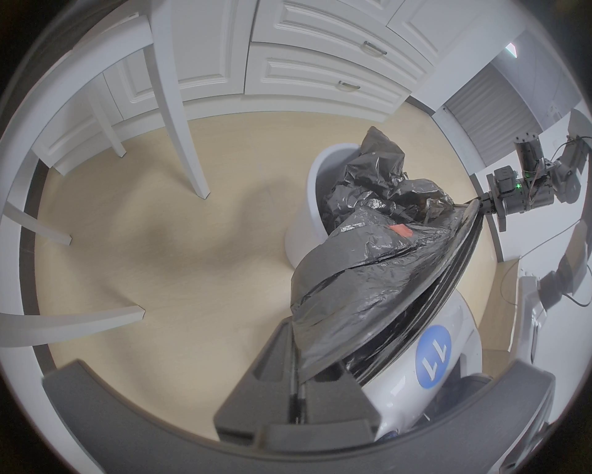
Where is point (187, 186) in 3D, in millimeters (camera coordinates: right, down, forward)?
(-292, -138, 370)

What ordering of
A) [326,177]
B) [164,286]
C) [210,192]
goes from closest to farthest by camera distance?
[326,177] < [164,286] < [210,192]

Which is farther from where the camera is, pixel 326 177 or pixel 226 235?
pixel 226 235

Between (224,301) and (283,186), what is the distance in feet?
1.110

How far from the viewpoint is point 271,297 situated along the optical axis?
1.160 feet

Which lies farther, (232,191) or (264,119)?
(264,119)

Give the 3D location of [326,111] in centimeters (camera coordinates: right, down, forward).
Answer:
(13.5, -56.7, 59.6)

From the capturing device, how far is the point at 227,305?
325 mm

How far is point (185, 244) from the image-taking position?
1.100 feet

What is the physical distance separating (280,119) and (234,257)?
52.5 centimetres

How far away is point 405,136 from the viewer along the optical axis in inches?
32.17

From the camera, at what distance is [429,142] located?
0.980 m

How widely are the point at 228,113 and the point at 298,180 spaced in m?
0.369

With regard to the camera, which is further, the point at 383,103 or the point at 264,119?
the point at 383,103

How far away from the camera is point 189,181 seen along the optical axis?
37.4 centimetres

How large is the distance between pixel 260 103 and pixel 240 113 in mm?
80

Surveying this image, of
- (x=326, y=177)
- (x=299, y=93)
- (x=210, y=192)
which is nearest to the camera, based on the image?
(x=326, y=177)

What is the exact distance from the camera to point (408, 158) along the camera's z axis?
734mm

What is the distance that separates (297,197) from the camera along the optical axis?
453 mm

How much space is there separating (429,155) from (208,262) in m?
1.463

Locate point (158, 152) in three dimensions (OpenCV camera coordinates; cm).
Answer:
(-42.5, -26.3, 36.3)

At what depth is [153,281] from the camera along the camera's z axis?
29.0 cm

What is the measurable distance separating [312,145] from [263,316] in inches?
22.07
